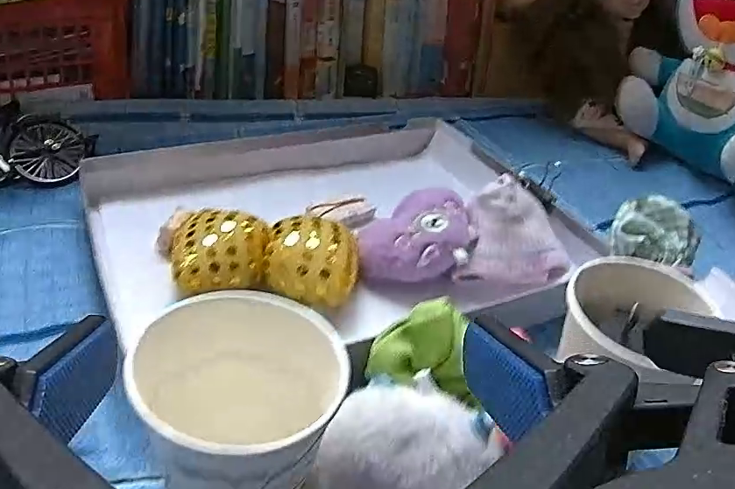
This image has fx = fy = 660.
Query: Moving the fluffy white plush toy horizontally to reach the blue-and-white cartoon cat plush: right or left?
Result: right
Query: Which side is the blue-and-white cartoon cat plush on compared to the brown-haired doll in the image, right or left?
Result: right
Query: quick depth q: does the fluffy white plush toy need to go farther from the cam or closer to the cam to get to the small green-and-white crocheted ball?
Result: farther
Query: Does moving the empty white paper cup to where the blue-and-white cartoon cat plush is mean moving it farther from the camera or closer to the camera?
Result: farther
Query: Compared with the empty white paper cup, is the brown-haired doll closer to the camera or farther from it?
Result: farther
